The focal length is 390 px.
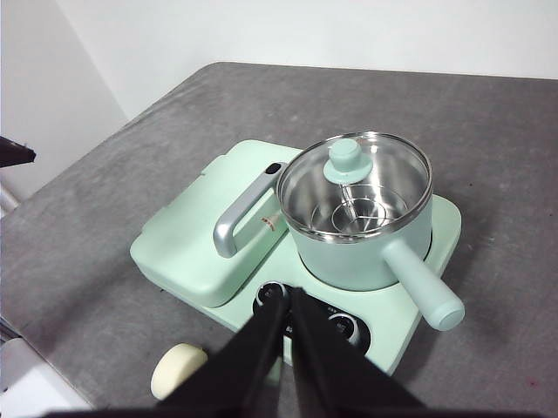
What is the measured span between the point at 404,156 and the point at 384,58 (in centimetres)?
51.2

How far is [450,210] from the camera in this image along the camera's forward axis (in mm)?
456

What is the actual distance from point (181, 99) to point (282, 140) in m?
0.381

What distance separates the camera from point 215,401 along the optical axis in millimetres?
68

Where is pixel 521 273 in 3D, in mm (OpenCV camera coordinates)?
(261, 73, 438)

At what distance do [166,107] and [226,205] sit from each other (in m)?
0.571

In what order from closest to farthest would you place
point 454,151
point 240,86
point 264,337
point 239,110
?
1. point 264,337
2. point 454,151
3. point 239,110
4. point 240,86

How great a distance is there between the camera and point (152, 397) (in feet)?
1.469

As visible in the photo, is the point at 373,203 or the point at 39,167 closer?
the point at 373,203

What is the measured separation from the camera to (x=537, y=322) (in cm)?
39.7

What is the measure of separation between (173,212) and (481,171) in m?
0.434

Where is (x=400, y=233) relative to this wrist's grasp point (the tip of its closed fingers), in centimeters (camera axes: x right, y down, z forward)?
(10.4, -0.6, 23.6)

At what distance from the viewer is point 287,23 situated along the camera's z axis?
0.898m

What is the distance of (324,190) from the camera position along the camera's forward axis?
0.418 m

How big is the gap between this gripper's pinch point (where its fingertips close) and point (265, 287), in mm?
305

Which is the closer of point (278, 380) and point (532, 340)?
point (278, 380)

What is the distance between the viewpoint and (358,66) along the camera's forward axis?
2.848ft

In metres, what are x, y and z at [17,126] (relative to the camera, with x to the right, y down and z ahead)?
(-0.887, -0.269, 1.305)

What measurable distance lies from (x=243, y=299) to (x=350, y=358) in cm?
37.2

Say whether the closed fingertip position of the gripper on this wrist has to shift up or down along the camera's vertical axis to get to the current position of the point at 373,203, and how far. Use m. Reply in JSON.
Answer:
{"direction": "up", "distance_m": 0.034}

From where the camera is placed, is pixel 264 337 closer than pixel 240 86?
Yes

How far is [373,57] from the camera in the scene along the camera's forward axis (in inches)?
32.78

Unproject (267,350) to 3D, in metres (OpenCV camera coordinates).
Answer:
(-0.004, 0.031, 0.085)

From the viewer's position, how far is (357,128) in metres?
0.711

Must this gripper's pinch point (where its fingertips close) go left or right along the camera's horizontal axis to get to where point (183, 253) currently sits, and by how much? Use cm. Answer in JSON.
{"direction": "left", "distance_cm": 12.4}

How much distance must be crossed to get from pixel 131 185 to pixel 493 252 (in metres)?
0.628

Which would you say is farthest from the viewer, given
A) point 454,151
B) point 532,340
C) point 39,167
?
point 39,167
